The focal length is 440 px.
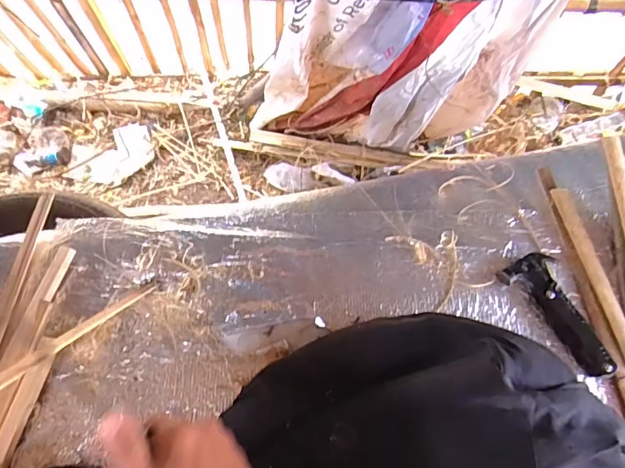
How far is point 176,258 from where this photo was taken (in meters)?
0.571

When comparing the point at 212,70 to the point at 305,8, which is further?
the point at 212,70

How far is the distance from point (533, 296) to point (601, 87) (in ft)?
3.949

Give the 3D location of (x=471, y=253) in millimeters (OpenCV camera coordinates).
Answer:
(210, 25, 596)

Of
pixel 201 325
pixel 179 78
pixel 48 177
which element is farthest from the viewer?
pixel 179 78

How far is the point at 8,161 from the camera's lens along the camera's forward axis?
1.338m

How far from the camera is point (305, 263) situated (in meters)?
0.570

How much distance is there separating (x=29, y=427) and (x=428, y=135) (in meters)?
1.189

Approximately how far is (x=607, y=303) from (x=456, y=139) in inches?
34.37

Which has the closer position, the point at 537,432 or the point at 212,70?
the point at 537,432

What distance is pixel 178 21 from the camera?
49.45 inches

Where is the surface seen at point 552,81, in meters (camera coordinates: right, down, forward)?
(0.780, -0.499, 1.460)

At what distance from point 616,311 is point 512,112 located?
996 mm

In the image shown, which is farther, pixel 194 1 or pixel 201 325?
pixel 194 1

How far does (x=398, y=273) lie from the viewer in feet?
1.893

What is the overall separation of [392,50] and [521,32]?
0.319 meters

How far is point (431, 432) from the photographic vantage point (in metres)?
0.421

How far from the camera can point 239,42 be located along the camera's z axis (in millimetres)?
1342

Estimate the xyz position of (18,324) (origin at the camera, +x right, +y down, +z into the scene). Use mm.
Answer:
(-353, 108, 525)

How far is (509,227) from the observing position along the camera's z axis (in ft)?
2.009

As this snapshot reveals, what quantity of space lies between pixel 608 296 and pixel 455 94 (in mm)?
758

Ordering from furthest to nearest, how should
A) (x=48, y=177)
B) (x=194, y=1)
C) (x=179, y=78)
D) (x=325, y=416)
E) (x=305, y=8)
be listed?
(x=179, y=78)
(x=48, y=177)
(x=194, y=1)
(x=305, y=8)
(x=325, y=416)

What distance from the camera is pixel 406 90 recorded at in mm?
1057
